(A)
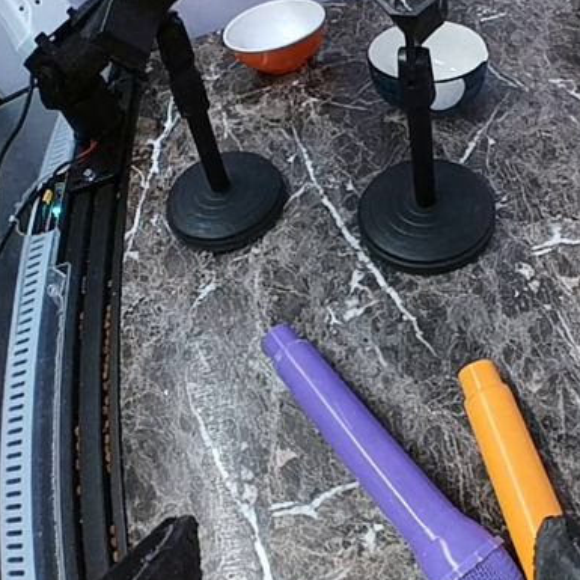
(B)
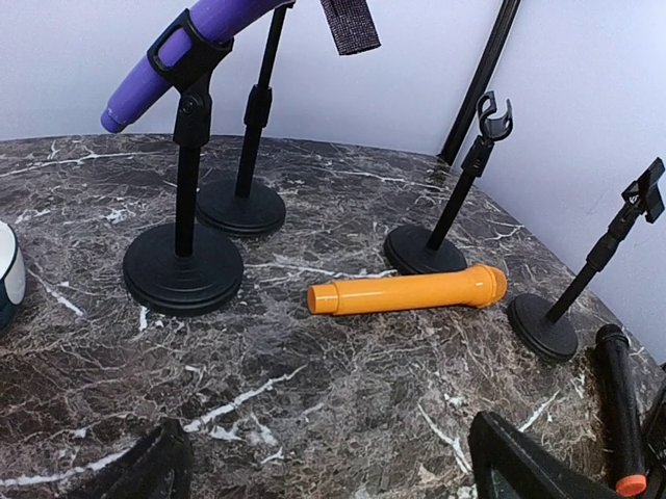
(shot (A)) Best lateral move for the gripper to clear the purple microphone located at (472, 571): left.
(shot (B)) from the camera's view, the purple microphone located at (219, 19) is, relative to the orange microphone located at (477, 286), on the left.
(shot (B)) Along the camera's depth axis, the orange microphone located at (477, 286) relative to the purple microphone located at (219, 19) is farther.
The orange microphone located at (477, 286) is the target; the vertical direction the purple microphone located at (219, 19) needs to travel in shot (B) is down.
